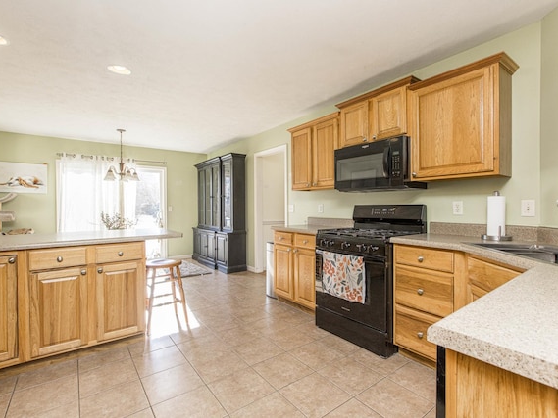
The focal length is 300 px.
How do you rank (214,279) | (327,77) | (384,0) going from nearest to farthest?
(384,0), (327,77), (214,279)

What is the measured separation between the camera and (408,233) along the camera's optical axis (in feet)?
8.19

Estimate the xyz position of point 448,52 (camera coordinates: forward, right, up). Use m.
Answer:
(2.36, 1.37, 1.27)

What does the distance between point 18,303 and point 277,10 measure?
2.64 metres

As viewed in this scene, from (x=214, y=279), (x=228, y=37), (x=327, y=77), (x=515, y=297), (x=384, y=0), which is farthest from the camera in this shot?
(x=214, y=279)

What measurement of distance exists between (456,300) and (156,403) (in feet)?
6.40

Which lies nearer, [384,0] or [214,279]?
[384,0]

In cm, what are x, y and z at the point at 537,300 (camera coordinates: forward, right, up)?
(79, 70, -25)

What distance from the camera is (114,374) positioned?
6.84 feet

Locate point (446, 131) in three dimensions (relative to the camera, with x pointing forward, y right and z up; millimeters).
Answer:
(2170, 1245, 575)

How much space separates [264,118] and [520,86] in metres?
2.83

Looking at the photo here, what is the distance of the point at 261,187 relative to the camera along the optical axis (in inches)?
199

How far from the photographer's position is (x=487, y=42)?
86.8 inches

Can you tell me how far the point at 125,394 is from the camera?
1.86 m

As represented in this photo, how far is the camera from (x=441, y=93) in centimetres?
219

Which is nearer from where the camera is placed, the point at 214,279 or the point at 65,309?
the point at 65,309

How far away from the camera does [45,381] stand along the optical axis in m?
2.03

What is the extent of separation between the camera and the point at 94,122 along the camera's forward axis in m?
4.28

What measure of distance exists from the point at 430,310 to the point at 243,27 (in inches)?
92.1

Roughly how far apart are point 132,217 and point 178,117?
8.57ft

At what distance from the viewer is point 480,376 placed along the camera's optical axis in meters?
0.62

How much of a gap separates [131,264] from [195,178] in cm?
427

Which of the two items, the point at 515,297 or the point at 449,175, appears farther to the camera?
the point at 449,175
